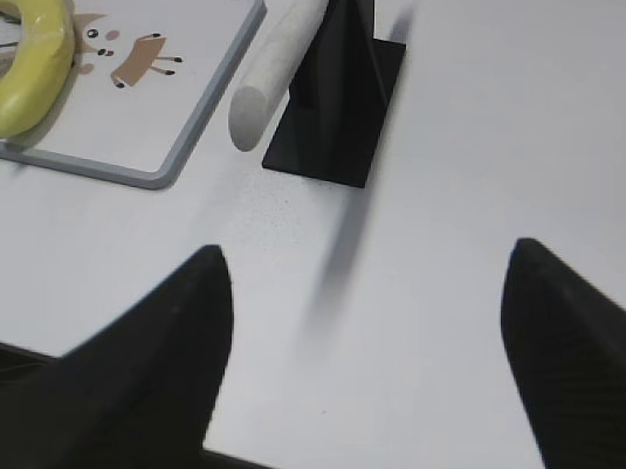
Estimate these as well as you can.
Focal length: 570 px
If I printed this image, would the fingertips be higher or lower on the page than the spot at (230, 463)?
In the image, the fingertips appear higher than the spot at (230, 463).
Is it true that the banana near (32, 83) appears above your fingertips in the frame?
Yes.
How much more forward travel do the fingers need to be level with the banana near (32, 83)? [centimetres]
The banana near (32, 83): 30.8 cm.
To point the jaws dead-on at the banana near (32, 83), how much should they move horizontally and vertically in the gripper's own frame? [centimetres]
You'd move 23.6 cm to the left and 4.3 cm down.
